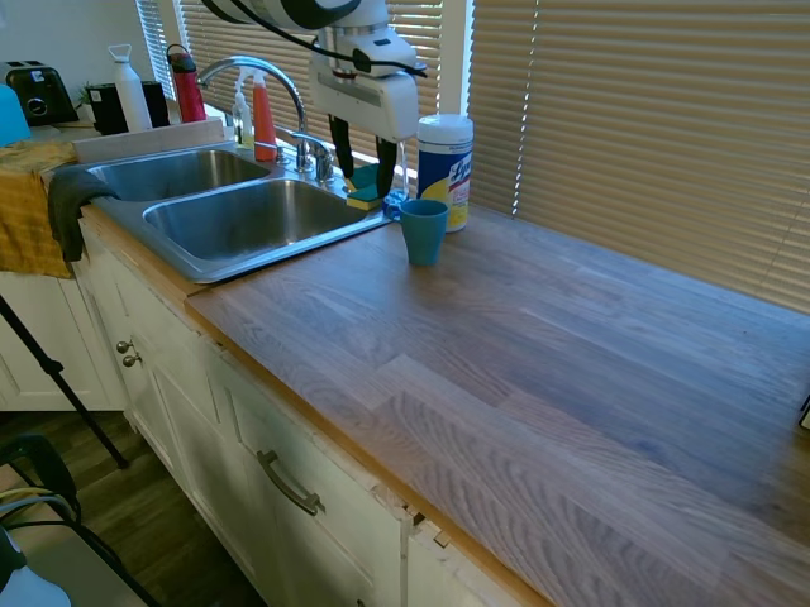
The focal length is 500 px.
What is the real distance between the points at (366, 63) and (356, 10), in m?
0.056
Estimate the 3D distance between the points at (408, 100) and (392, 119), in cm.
2.9
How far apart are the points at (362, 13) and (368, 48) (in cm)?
4.0
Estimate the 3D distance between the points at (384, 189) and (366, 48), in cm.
18.6
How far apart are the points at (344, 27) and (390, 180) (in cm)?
19.7
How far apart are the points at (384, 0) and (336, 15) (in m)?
0.094
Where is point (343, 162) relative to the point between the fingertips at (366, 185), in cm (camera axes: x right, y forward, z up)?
-3.4, 0.2, 3.4
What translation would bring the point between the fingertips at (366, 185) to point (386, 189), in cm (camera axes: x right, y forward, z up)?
3.1, -3.8, -1.4
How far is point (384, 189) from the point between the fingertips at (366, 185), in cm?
5.2
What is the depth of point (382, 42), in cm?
57.4
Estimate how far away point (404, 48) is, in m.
0.577
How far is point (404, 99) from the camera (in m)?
0.587
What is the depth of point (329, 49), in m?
0.591
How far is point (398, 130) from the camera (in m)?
0.600
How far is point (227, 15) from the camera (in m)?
0.558
